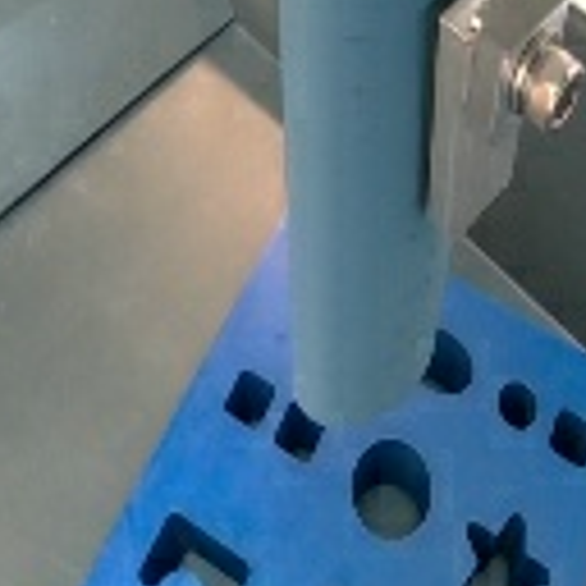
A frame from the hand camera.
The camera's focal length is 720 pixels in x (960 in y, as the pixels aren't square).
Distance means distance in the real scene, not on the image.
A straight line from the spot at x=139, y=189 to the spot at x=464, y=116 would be 45.1 cm long.
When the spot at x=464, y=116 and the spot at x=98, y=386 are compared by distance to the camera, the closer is the spot at x=464, y=116.
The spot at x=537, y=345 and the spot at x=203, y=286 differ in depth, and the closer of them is the spot at x=537, y=345.
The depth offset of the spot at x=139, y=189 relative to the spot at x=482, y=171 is 41.7 cm.
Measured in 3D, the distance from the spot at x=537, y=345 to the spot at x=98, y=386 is 27.6 cm.
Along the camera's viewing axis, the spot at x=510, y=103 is 10.9 cm out.
